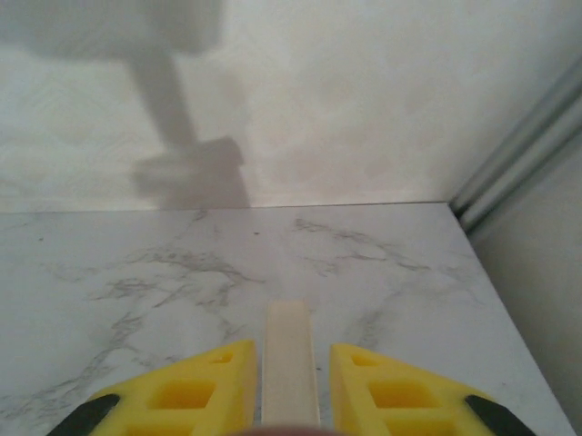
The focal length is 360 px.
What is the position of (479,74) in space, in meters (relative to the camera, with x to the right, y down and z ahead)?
(0.128, -0.099, 0.240)

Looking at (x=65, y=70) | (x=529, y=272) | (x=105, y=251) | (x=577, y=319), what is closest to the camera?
(x=65, y=70)

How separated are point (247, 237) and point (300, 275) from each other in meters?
0.053

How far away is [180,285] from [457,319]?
22.3 cm

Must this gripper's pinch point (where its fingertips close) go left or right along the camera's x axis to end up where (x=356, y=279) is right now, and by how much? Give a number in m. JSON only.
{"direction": "right", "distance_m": 0.054}

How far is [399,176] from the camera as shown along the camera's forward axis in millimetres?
324

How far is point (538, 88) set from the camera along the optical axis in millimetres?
264

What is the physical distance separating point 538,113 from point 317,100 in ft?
0.610

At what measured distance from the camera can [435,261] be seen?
0.325 metres

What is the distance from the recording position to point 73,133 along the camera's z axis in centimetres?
21.5

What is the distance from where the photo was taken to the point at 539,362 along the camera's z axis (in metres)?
0.315

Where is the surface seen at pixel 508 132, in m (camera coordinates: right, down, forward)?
(0.186, -0.076, 0.302)

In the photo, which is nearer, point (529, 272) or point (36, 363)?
point (36, 363)

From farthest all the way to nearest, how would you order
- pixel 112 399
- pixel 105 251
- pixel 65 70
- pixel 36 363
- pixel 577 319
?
pixel 577 319, pixel 105 251, pixel 36 363, pixel 65 70, pixel 112 399

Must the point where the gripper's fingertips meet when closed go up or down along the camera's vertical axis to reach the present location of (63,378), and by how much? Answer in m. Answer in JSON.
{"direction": "down", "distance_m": 0.057}

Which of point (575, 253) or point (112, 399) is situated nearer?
point (112, 399)

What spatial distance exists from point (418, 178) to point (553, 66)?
5.00 inches

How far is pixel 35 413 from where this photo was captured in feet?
0.643

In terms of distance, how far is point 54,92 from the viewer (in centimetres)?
19.0

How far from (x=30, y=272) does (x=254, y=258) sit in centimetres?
15.4

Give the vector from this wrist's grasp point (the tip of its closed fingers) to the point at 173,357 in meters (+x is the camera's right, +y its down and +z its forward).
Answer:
(-0.076, 0.052, 0.136)

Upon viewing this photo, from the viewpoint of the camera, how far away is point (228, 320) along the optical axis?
251 mm

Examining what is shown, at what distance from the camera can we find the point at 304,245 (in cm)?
30.2

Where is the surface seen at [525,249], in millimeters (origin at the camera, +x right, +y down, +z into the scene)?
(216, 26, 327)

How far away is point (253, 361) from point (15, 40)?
185mm

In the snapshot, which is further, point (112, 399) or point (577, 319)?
point (577, 319)

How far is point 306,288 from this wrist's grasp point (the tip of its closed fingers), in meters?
0.187
